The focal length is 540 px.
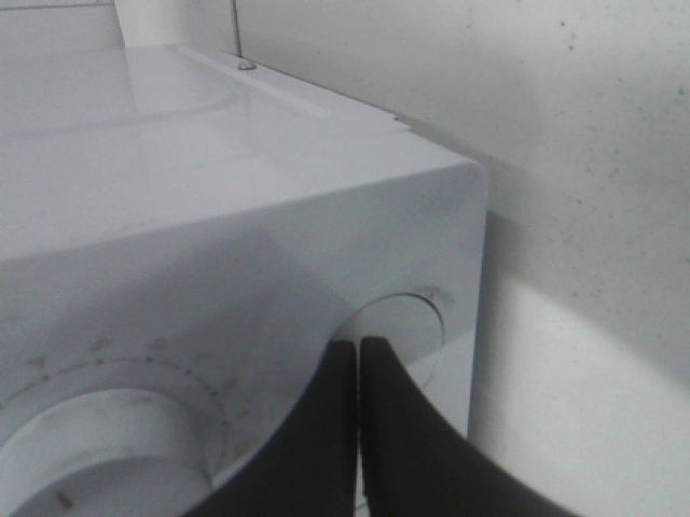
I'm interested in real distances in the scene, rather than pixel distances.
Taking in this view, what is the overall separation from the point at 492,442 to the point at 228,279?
0.10 meters

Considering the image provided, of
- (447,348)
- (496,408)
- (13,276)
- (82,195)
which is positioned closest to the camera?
(13,276)

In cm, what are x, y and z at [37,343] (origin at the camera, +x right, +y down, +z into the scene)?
(-5.0, 1.7, 8.8)

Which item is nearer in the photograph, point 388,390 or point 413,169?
point 388,390

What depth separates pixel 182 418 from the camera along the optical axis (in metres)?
0.10

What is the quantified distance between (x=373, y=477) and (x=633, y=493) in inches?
3.07

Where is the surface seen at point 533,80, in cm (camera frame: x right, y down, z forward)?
(4.5, -3.8, 12.9)

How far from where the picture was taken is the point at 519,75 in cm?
13.3

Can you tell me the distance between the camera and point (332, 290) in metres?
0.11

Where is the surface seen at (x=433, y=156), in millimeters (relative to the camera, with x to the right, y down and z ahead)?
(21, -19, 127)

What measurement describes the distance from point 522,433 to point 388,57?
127 millimetres

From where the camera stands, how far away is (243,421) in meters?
0.11

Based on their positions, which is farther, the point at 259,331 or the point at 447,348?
the point at 447,348

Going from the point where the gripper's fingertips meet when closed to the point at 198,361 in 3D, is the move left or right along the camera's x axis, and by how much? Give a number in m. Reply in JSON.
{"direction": "left", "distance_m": 0.028}

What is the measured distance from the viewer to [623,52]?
0.11 m

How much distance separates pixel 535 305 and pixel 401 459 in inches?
3.07

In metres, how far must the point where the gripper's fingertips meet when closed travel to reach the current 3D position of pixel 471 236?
0.04

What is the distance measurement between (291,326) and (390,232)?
2.9cm

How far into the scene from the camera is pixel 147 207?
3.92 inches

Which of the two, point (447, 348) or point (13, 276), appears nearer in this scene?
point (13, 276)

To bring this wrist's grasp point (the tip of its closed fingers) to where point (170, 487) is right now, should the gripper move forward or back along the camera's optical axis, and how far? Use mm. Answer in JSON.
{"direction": "back", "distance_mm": 29}

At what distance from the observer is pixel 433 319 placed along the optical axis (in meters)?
0.13

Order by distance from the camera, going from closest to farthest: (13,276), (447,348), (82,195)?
(13,276), (82,195), (447,348)

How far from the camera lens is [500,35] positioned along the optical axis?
0.450 feet

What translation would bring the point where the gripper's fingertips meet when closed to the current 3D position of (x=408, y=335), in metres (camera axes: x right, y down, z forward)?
(0.014, -0.009, 0.004)

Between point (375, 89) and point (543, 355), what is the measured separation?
110 mm

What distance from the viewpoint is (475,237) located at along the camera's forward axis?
4.94 inches
